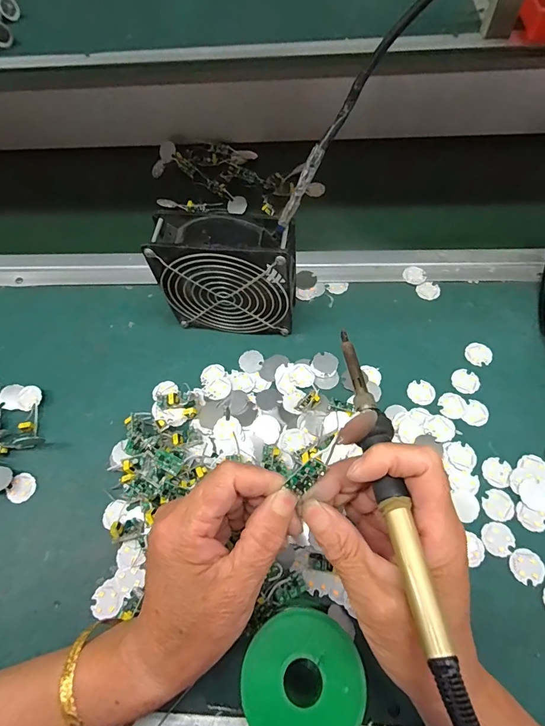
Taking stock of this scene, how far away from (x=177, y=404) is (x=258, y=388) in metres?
0.077

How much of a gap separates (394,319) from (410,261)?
0.253 ft

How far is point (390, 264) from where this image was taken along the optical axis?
0.418m

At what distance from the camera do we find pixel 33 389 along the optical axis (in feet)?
1.210

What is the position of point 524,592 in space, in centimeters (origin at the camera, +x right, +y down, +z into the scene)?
(18.7, 17.0, 28.2)

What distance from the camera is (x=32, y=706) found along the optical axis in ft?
0.670

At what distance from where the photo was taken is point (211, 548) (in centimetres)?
19.8

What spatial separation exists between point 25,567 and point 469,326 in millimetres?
452

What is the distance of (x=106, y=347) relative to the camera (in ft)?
1.300

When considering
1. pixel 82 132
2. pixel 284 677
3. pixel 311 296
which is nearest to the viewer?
pixel 284 677

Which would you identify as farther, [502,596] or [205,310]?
[205,310]

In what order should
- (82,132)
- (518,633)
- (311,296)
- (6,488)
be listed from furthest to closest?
1. (82,132)
2. (311,296)
3. (6,488)
4. (518,633)

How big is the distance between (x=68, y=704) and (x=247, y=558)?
4.76 inches

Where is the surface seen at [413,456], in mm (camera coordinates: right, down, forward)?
(70, 46, 188)

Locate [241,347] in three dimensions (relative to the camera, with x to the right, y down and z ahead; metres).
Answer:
(-0.031, -0.015, 0.385)

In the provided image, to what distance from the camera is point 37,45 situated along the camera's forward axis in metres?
0.743

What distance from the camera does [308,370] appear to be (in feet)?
1.202

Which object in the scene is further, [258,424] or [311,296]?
[311,296]

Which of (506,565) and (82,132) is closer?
(506,565)

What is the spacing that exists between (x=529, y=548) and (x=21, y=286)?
21.96 inches

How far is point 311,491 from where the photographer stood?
0.211 meters

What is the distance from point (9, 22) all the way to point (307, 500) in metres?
1.057

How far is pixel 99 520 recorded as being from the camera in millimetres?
320
